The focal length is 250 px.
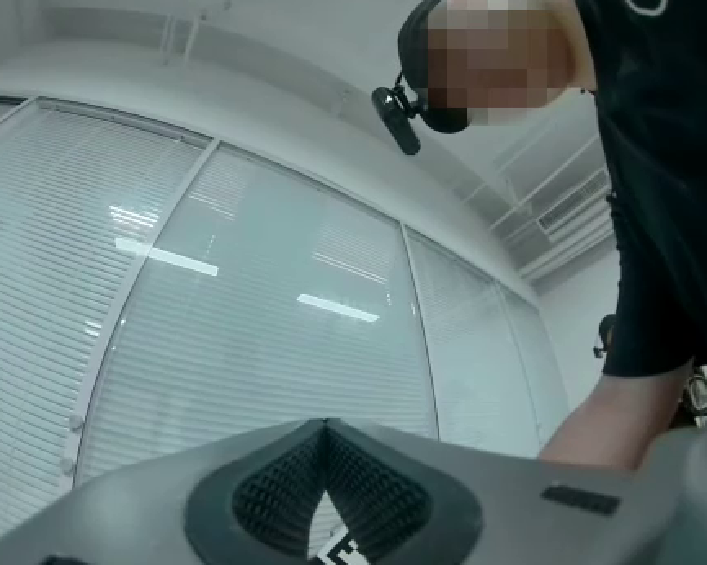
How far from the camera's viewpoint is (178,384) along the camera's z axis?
0.468 meters

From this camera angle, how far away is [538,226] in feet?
8.485

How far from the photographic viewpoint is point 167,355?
0.483 metres

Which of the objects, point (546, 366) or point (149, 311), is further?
point (546, 366)

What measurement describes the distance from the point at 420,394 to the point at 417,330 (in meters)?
0.275

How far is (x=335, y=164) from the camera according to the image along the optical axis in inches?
54.99

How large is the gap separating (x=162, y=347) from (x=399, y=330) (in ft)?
2.730

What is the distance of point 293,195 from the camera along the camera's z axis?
3.450ft

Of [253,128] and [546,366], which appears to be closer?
[253,128]

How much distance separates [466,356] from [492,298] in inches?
31.46

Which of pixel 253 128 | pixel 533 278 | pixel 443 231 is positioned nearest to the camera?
pixel 253 128

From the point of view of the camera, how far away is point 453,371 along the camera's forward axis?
3.518 feet

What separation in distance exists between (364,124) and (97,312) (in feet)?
7.150

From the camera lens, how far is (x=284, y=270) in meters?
0.822

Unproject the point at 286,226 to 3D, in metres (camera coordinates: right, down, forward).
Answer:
(-0.260, -0.225, 0.933)

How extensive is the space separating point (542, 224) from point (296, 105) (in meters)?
2.791

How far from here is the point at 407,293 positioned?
1.154m

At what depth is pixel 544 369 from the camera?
1832 millimetres

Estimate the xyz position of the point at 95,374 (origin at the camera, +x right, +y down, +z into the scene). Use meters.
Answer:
(-0.564, 0.202, 0.348)

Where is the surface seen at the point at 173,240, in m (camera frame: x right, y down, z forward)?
(-0.544, -0.135, 0.631)

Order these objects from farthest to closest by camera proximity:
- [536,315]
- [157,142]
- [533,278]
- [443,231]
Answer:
[533,278], [536,315], [443,231], [157,142]

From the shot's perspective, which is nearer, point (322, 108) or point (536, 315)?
point (322, 108)

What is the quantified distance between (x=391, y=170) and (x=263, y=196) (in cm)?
119.9
